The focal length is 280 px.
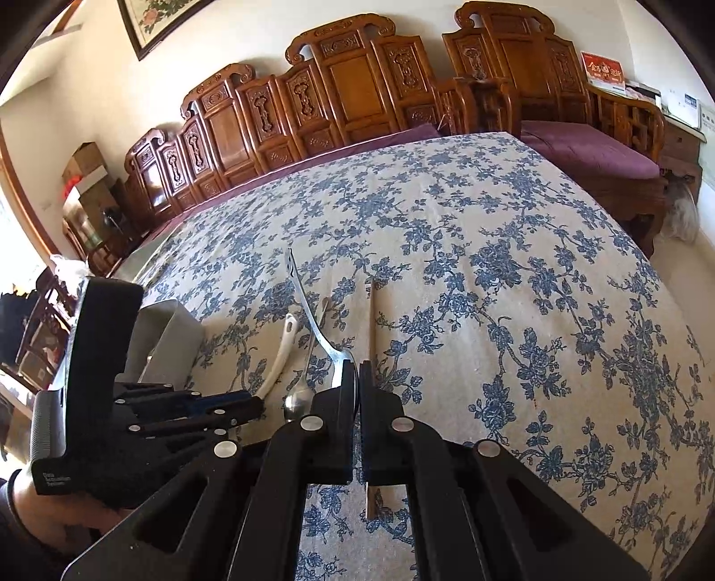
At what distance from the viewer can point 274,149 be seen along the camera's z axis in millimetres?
1174

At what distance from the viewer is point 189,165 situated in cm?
126.9

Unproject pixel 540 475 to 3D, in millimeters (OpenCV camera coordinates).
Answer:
(110, 104, 112)

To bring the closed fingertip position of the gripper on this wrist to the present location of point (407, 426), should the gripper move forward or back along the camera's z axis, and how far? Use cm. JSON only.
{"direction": "back", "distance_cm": 5.1}

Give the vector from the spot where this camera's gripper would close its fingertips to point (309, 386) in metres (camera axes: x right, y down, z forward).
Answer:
(-0.038, 0.031, 0.081)

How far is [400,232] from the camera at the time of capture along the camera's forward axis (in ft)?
1.030

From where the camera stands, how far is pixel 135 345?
0.286 meters

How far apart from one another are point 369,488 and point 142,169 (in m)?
2.130

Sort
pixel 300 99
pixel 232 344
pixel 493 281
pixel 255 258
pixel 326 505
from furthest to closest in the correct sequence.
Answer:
pixel 300 99 > pixel 255 258 > pixel 232 344 > pixel 493 281 > pixel 326 505

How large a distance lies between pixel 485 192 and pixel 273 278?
0.997 feet

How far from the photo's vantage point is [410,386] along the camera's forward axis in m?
0.186

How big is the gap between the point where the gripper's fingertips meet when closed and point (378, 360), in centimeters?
8.2

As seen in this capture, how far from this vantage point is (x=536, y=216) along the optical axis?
0.263 metres

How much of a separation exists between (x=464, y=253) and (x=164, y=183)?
1882mm

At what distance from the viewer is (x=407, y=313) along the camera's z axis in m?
0.231

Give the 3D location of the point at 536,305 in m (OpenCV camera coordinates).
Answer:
(0.149, 0.003, 0.192)

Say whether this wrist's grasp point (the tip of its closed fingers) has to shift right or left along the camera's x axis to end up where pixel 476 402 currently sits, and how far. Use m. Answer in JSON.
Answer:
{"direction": "right", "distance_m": 0.078}

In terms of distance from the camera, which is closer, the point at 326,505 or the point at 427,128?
the point at 326,505

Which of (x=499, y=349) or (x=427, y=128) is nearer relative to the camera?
(x=499, y=349)

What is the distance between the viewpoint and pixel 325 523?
13.3 cm

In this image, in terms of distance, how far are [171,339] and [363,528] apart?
0.253 meters

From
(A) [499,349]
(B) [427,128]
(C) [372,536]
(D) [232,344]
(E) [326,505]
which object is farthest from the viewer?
(B) [427,128]

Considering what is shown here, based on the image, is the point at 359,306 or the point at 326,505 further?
the point at 359,306

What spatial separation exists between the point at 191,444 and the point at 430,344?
0.176 metres

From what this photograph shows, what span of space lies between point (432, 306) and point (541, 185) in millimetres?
274

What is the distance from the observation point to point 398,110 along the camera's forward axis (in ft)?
3.244

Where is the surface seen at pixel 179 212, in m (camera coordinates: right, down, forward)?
(-1.146, -0.579, 1.454)
